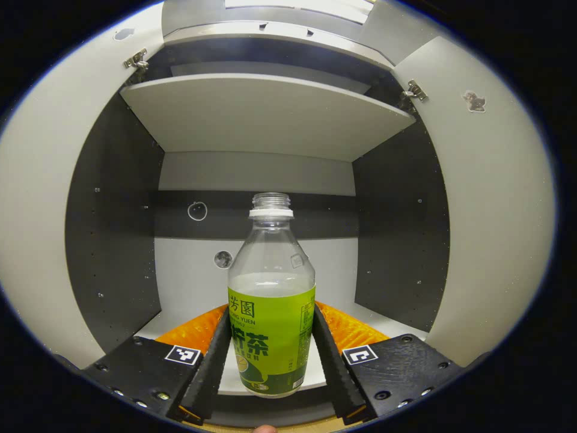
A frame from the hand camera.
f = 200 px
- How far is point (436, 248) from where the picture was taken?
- 223 millimetres
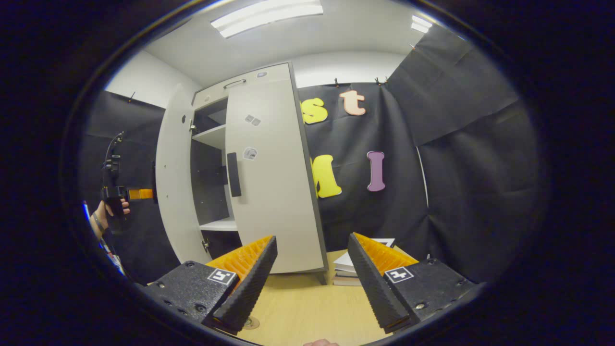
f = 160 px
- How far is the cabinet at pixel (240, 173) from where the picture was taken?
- 473 millimetres
